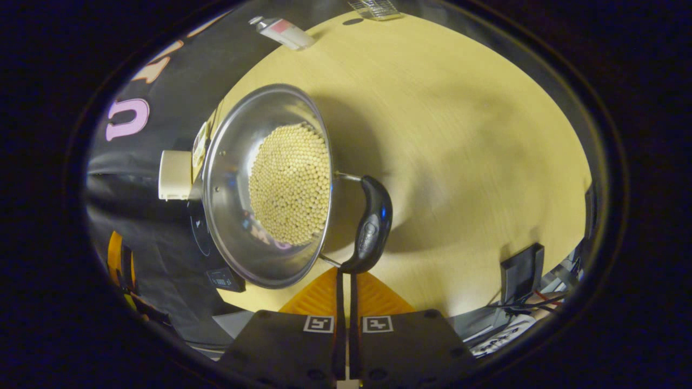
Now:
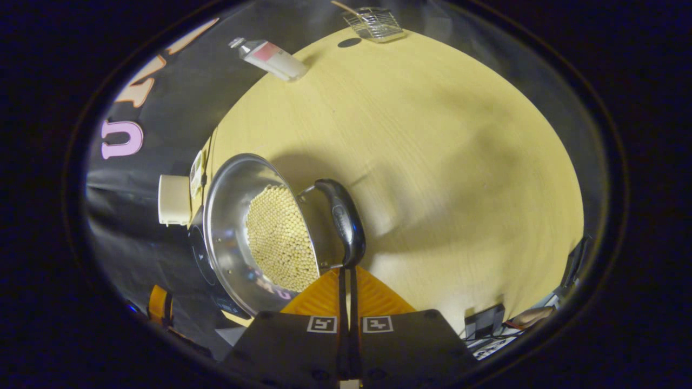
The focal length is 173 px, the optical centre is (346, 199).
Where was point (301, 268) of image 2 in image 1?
[303, 203]
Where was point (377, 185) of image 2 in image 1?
[383, 109]
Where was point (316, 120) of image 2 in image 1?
[325, 71]
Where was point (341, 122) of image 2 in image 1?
[348, 70]
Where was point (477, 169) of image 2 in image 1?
[473, 97]
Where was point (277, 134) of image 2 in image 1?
hidden
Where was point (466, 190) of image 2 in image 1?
[466, 111]
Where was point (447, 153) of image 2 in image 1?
[443, 84]
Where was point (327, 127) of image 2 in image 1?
[335, 74]
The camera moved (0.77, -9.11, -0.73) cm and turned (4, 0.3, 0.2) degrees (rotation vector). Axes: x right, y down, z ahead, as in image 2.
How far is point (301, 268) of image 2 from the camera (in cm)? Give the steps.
Same point in image 1: (303, 203)
Lens distortion: too large to triangulate
Depth ≈ 22.6 cm
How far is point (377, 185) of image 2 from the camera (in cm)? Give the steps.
Same point in image 1: (383, 109)
Lens distortion: too large to triangulate
Depth ≈ 19.2 cm
